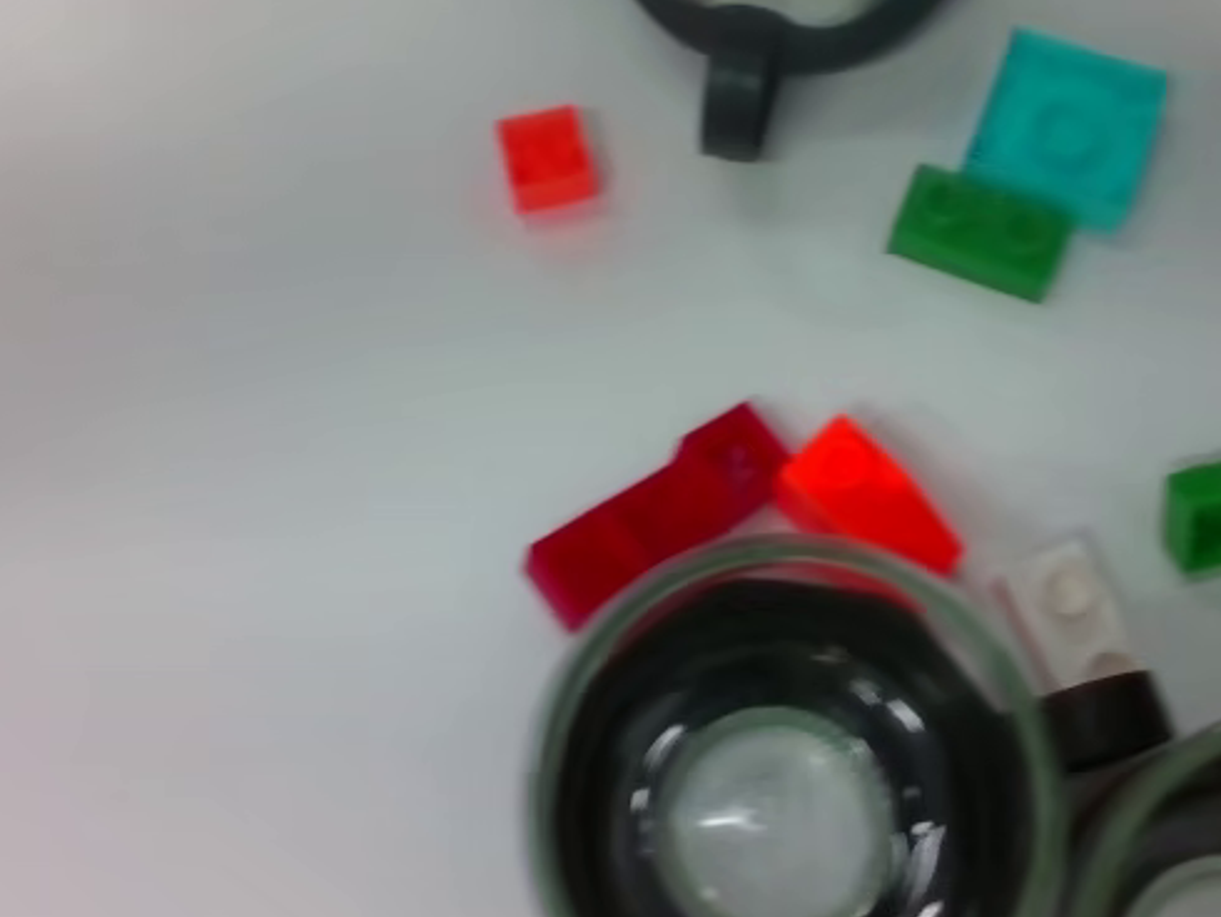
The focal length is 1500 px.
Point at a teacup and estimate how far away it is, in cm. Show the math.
Pixel: (778, 803)
Edges: (534, 774), (1062, 774)
Size in pixels = 1062 − 534 = 528 px
Real size ≈ 8.3 cm
Distance from the camera = focal length × real size / size in pixels = 1500 × 8.3 / 528 = 23.6 cm
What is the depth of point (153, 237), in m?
0.29
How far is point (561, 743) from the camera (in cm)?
24.3
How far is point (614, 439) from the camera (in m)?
0.28
